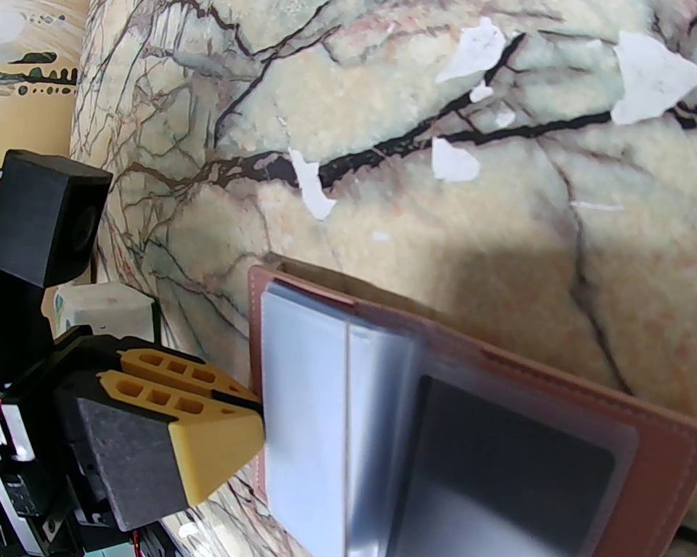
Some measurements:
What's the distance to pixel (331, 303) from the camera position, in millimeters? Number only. 145
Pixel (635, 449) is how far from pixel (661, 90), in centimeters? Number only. 7.2
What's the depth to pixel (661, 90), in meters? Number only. 0.077
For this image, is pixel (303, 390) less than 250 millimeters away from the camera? yes
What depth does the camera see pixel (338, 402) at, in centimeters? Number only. 14.2
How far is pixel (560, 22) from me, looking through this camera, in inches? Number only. 3.6
